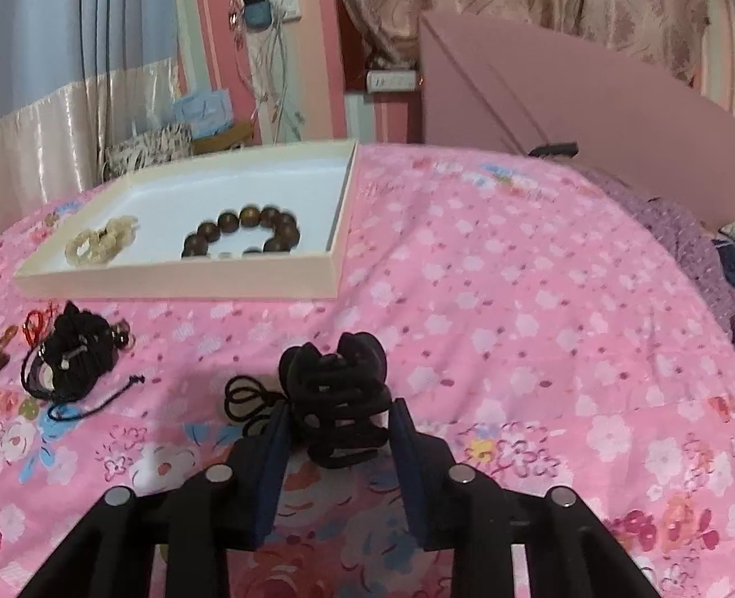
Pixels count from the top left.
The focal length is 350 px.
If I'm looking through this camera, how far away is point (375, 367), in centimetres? It's 11.4 centimetres away.
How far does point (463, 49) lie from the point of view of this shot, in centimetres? It's about 75.2 centimetres away.
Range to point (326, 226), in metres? The camera is 0.280 metres from point (326, 226).
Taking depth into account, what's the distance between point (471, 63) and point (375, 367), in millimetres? Roughly 983 millimetres.
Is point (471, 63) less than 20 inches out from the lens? no
